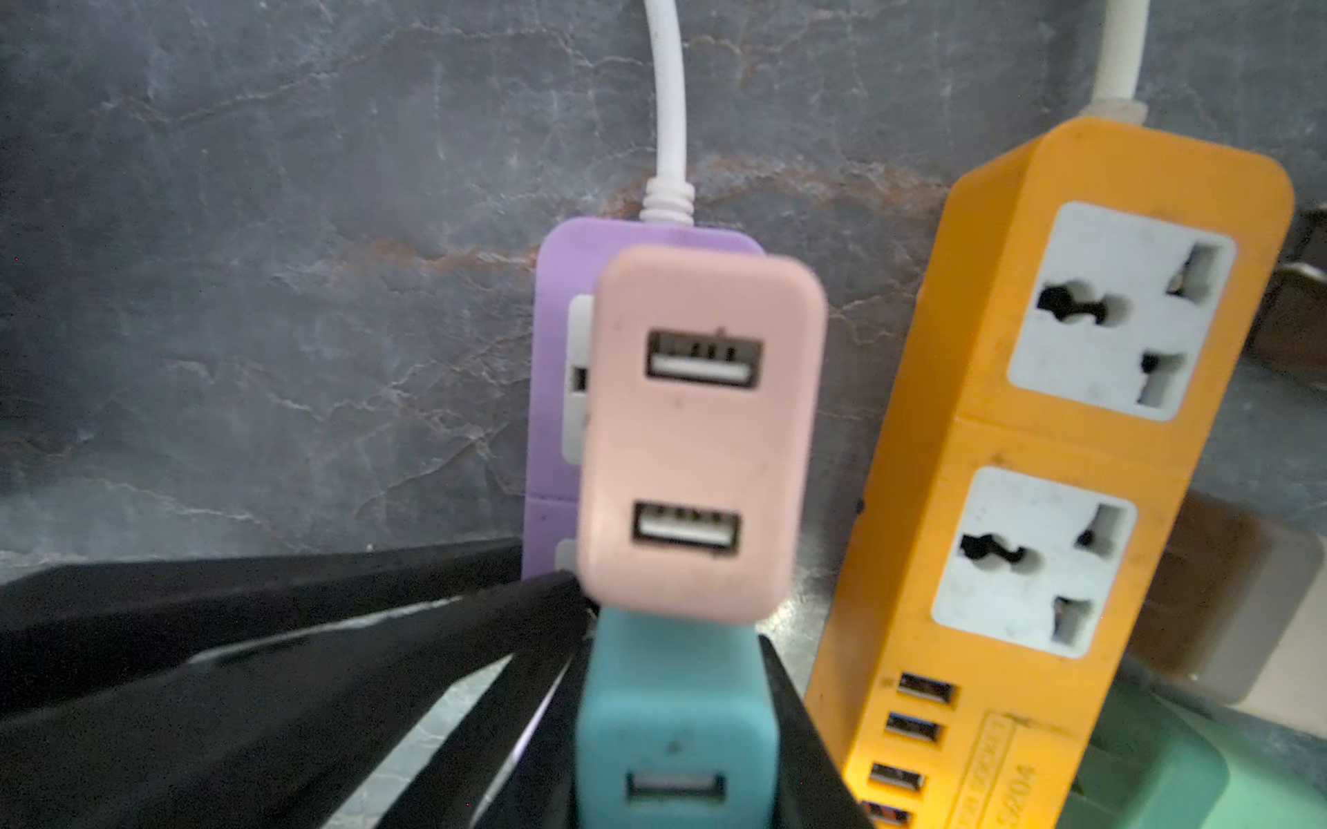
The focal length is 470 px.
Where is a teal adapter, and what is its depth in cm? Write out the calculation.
Pixel: (674, 723)
Endpoints: (578, 717), (775, 717)
Size in the image = 775 - 578 = 197 px
Real size ≈ 2.5 cm
Distance = focal length * real size / size in the image = 470 * 2.5 / 197 = 6.0 cm
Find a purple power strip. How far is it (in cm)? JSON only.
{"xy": [582, 243], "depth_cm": 9.4}
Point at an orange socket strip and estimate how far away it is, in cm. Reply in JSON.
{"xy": [961, 680], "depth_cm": 10.2}
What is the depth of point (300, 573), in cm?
8.6
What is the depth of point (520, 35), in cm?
11.9
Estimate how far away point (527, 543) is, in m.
0.104
